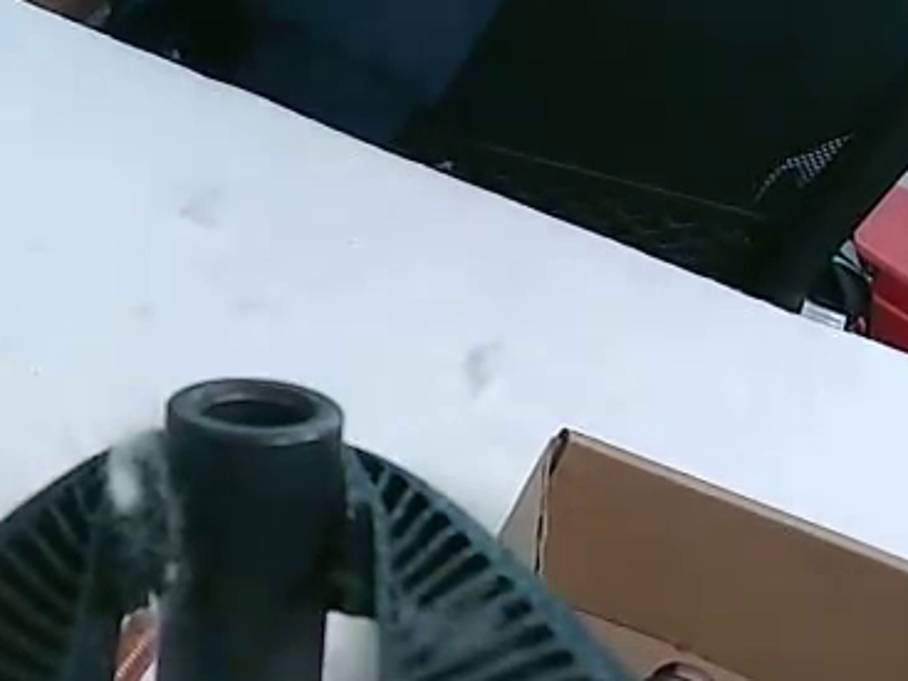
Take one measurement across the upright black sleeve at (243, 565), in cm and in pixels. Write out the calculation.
Real size ≈ 1.9 cm
Edge pixels: (172, 563), (348, 569)
Apparent size = sqrt((348 - 172)^2 + (569 - 563)^2) = 176 px
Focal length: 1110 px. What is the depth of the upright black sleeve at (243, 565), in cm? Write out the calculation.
Depth = focal length * real size / apparent size = 1110 * 1.9 / 176 = 12.0 cm
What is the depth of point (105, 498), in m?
0.117
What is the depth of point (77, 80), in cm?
45.0
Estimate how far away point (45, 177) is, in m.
0.388
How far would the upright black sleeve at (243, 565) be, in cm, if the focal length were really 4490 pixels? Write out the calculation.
Depth = focal length * real size / apparent size = 4490 * 1.9 / 176 = 48.5 cm
